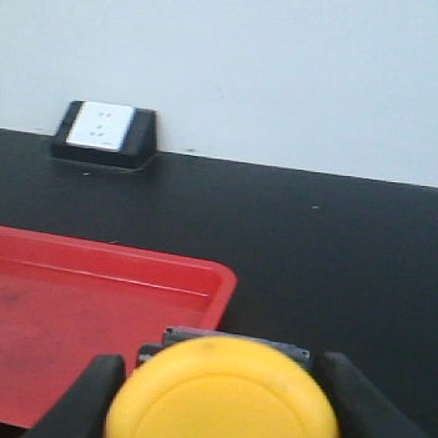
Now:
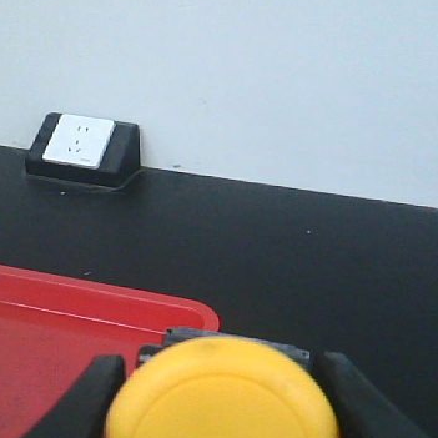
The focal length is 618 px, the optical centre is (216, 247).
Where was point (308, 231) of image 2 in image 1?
[315, 208]
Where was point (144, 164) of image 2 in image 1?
[159, 148]
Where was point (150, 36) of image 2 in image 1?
[168, 28]
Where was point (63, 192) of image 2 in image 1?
[86, 173]
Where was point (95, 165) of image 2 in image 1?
[116, 148]
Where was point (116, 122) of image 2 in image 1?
[136, 109]
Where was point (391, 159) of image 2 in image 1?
[392, 142]
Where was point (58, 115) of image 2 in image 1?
[80, 103]
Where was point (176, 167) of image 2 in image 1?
[190, 151]
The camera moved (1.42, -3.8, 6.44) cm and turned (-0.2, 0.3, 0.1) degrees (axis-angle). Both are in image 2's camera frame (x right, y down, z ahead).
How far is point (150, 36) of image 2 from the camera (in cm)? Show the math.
Match in image 1: (168, 28)
Lens distortion: small
Without the rotation = (168, 28) rotated by (0.2, -0.3, -0.1) degrees = (164, 26)
Shift in x = 164 - 150 = 14 px
Pixels from centre = 164 - 216 = -52 px
Depth = (focal length · move right - pixels from centre · move ahead) / shift = (618 · 1.42 - (-52) · 6.44) / 14 = (877.56 - (-334.88)) / 14 = 1212.44 / 14 = 86.6 cm
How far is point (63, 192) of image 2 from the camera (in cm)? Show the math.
Match in image 1: (86, 173)
Lens distortion: small
Without the rotation = (86, 173) rotated by (0.2, -0.3, -0.1) degrees = (82, 171)
Shift in y = 171 - 192 = -21 px
Pixels from centre = 171 - 247 = -76 px
Depth = (focal length · move down - pixels from centre · move ahead) / shift = (618 · (-3.8) - (-76) · 6.44) / (-21) = (-2348.4 - (-489.44)) / (-21) = -1858.96 / (-21) = 88.5 cm
